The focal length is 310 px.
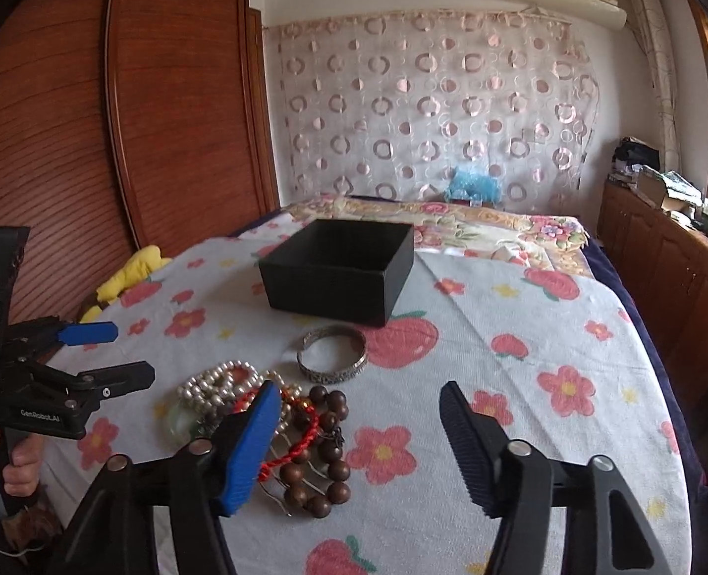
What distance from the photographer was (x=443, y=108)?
171.6 centimetres

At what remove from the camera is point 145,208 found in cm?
80.4

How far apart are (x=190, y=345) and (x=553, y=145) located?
2.185 metres

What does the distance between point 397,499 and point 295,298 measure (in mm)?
204

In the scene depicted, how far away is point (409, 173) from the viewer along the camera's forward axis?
2034mm

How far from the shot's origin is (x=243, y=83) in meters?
1.092

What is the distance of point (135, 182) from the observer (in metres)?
0.743

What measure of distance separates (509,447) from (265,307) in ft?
0.949

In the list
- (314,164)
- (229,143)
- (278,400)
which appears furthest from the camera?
(314,164)

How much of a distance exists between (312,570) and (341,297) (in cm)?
21.6

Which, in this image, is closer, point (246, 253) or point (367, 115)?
point (246, 253)

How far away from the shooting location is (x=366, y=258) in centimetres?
37.9

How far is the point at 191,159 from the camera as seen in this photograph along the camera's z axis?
3.133 feet

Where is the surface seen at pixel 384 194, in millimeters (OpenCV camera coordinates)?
(219, -688, 2173)

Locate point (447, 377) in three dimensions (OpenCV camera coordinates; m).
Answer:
(0.071, 0.068, 0.218)

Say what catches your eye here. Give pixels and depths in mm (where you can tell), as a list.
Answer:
- floral quilt [461,224]: 1236 mm
- red cord bracelet [295,437]
- open black box [339,269]: 257 mm
- pearl necklace [218,381]
- silver cuff bangle [332,354]
- pale green jade bangle [178,422]

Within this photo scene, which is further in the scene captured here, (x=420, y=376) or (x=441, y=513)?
(x=420, y=376)

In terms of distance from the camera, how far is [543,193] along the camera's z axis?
5.661ft
